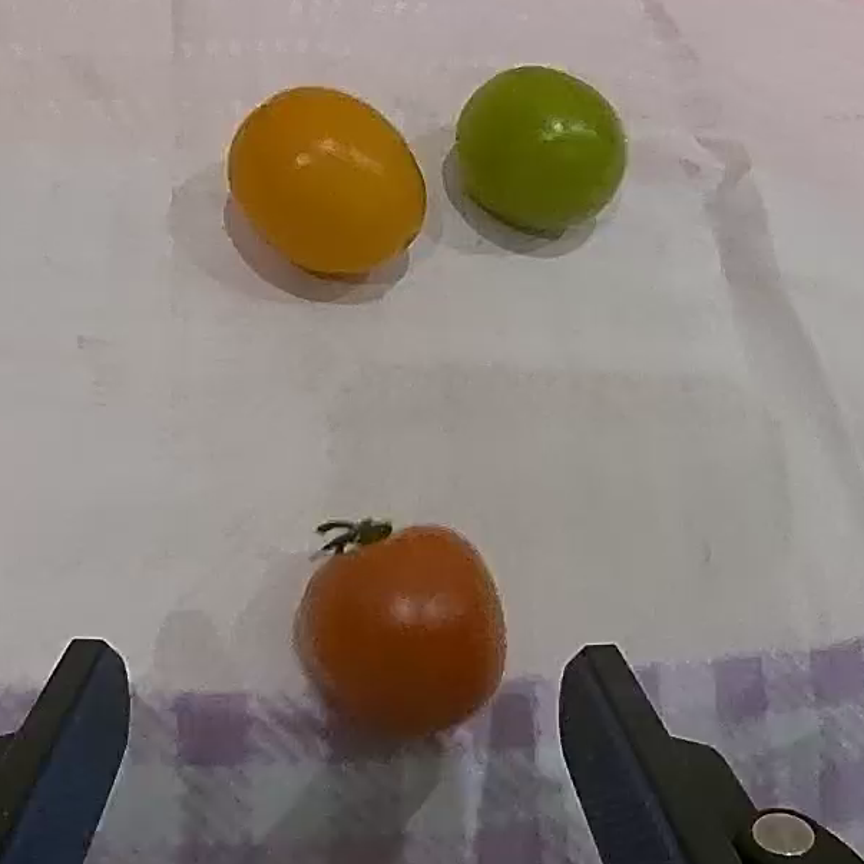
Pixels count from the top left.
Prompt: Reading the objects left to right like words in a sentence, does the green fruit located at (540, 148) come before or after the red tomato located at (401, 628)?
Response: after

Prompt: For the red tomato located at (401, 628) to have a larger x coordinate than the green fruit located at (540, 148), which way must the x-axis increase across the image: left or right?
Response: left

